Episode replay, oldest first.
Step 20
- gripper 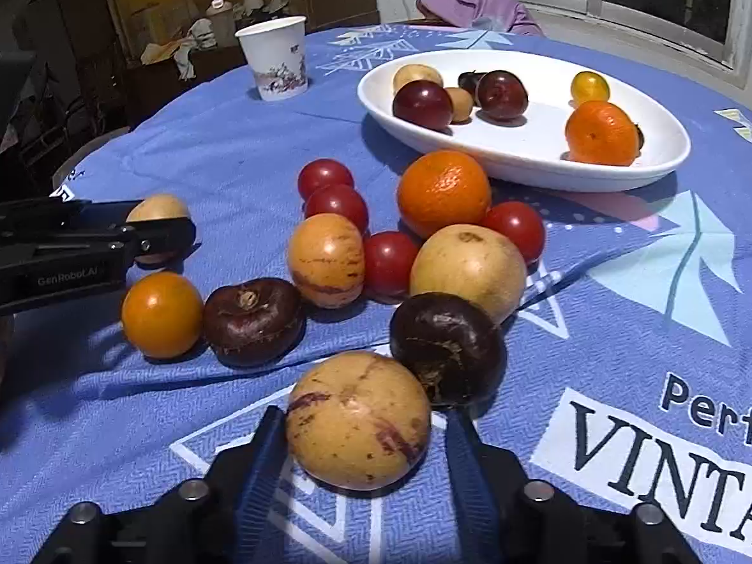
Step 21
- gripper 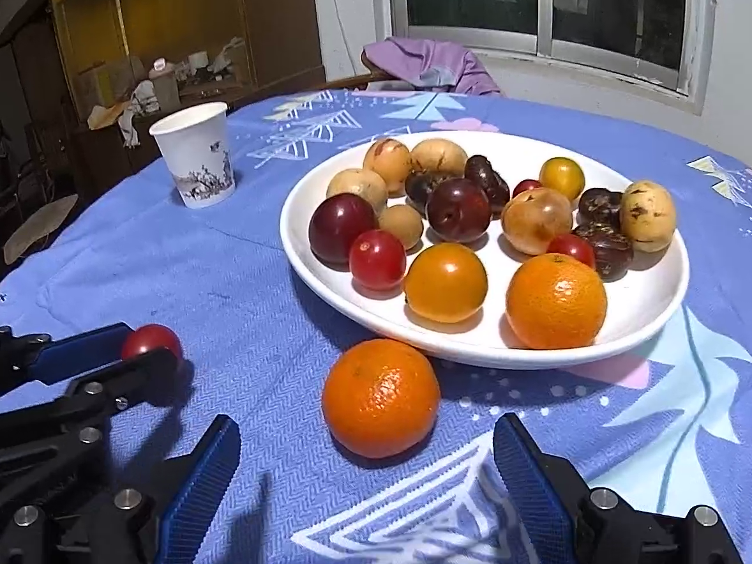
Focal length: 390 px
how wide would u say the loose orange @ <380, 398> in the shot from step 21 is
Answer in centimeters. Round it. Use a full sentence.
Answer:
The real width of the loose orange @ <380, 398> in the shot from step 21 is roughly 4 cm.
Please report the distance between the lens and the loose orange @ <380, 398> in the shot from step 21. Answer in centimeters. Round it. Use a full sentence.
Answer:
The z-distance from the camera to the loose orange @ <380, 398> in the shot from step 21 is 13 cm.
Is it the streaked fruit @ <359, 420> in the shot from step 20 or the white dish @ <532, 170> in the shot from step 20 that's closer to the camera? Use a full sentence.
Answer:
Between the streaked fruit @ <359, 420> in the shot from step 20 and the white dish @ <532, 170> in the shot from step 20, the one closer to the camera is the streaked fruit.
